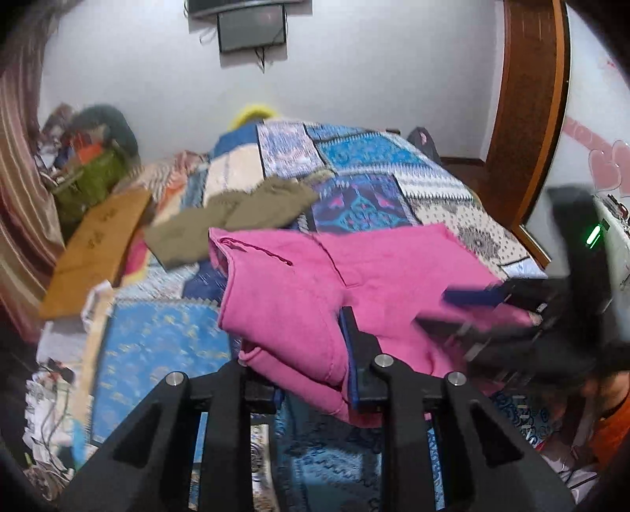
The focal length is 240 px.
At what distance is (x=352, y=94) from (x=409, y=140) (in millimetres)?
579

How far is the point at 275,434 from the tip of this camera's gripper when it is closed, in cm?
11.5

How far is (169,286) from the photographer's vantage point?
303mm

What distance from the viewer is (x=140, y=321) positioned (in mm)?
250

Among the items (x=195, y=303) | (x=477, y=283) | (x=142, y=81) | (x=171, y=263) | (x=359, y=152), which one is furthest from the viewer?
(x=142, y=81)

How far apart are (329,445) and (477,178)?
2341 mm

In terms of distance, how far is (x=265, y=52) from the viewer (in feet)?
3.562

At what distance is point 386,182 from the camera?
0.477 metres

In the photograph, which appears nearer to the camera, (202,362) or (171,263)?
(202,362)

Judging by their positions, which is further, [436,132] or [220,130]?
[436,132]

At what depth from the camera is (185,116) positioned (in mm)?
1238

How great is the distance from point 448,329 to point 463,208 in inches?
17.55

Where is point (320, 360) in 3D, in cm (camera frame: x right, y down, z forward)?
(0.2, 3.9, 8.3)

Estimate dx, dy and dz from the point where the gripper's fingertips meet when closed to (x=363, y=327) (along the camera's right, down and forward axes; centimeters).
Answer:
(3.3, 1.5, 2.8)

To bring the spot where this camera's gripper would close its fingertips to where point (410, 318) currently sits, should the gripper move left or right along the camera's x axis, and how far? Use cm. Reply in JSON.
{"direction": "right", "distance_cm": 7.3}

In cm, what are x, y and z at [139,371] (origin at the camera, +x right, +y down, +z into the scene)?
(-20.9, 13.9, 20.5)

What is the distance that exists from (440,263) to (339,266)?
0.405 feet

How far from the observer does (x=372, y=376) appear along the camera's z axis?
7.6 cm

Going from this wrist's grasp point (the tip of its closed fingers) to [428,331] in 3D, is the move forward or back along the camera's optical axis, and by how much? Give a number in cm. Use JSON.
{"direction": "forward", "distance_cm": 2.7}

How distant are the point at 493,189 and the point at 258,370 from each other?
2313 millimetres

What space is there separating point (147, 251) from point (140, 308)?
204 mm

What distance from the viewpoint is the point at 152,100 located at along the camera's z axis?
107.6 cm

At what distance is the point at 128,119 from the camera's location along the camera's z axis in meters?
1.085

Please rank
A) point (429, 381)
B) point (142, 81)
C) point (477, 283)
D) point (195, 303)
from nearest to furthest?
point (429, 381) → point (477, 283) → point (195, 303) → point (142, 81)

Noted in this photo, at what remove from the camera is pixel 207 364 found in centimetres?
23.7

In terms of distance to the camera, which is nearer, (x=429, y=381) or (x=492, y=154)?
(x=429, y=381)

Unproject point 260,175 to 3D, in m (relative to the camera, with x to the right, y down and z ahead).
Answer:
(-0.148, -0.210, 0.610)
